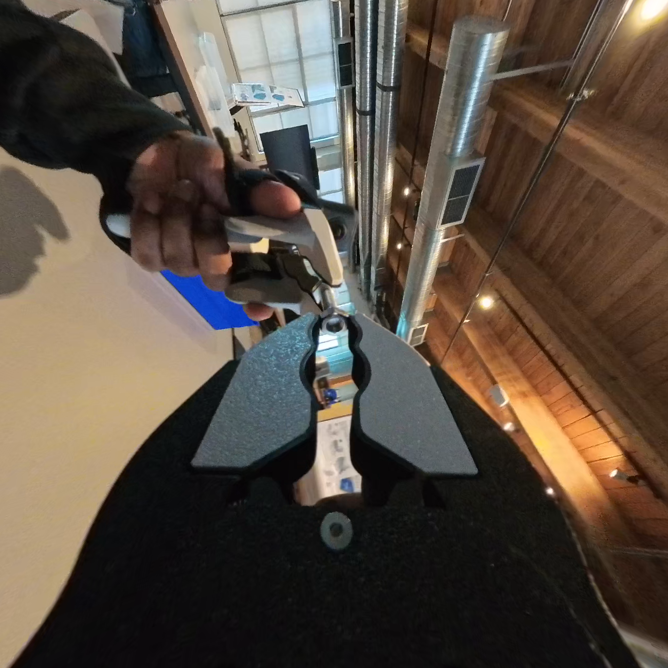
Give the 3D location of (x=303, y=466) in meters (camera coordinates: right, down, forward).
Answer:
(-0.008, 0.036, 0.075)

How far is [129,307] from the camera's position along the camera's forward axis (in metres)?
0.374

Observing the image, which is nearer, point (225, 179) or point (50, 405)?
point (225, 179)

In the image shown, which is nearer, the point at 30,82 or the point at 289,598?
the point at 289,598

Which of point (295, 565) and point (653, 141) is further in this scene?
point (653, 141)

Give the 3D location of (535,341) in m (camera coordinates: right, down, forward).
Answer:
(2.323, 0.090, 3.229)

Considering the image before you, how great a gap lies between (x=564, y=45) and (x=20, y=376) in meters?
3.644

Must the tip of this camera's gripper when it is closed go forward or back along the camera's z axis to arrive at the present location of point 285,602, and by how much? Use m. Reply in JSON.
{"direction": "back", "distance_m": 0.102}

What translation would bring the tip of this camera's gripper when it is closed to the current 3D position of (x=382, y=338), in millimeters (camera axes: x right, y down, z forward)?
(19, 12, -39)

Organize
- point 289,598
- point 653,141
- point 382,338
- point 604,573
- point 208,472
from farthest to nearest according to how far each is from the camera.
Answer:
1. point 604,573
2. point 653,141
3. point 382,338
4. point 208,472
5. point 289,598

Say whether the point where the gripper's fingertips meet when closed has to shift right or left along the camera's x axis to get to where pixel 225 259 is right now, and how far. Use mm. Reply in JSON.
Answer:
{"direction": "left", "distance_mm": 71}

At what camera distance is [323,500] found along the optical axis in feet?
1.981

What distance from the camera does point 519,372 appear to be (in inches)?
142.24

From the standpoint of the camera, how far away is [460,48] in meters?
2.099

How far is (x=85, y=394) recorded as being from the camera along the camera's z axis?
0.273 meters

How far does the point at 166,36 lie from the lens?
1.245 meters

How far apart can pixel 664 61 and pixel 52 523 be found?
3210mm

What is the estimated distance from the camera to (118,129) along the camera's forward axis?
0.184 metres

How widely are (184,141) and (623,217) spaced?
3053 millimetres

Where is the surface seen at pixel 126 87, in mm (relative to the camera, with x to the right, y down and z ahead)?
(-143, -170, 193)

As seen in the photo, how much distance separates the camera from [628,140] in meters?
1.833

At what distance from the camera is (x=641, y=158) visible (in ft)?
5.634

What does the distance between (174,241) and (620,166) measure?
2596 millimetres

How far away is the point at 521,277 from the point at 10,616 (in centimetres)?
353.4

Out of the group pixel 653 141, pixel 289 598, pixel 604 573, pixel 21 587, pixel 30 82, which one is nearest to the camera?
pixel 289 598

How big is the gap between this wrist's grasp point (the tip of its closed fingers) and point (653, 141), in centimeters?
290.6

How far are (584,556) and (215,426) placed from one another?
460.5cm
